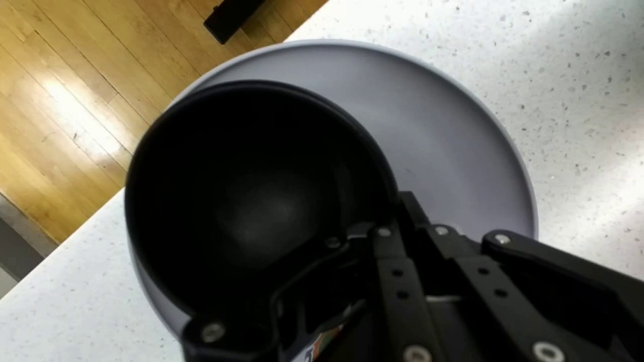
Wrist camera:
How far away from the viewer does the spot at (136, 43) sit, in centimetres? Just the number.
108.4
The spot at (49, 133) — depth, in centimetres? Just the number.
120.5
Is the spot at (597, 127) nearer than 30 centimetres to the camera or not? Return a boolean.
True
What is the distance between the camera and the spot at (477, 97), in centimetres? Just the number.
22.0
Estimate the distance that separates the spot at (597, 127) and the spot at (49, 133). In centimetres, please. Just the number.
145.2
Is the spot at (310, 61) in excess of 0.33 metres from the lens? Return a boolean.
False
